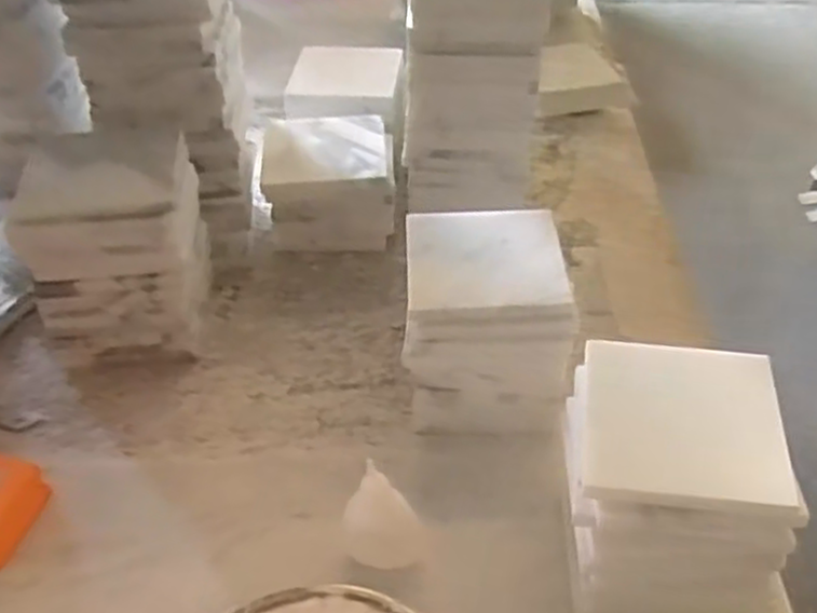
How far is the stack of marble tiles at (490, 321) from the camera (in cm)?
55.6
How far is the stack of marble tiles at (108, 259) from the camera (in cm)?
59.8
